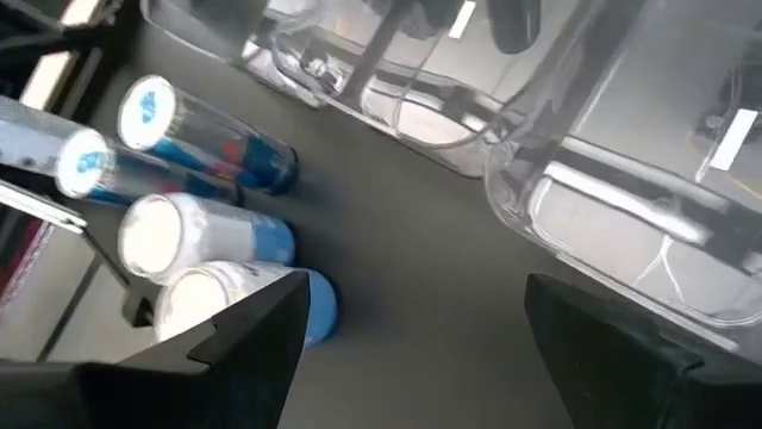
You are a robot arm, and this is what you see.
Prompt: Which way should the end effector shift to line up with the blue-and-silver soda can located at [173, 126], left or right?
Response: left

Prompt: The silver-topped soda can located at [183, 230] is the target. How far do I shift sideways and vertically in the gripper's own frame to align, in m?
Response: 0.142 m left, then 0.042 m down

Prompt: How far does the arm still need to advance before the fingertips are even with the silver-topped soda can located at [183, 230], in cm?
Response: approx. 13.9 cm

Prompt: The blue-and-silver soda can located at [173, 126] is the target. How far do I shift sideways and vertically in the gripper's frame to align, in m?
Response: 0.150 m left, then 0.022 m up

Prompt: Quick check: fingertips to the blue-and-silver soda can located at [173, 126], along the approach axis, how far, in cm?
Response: approx. 16.5 cm

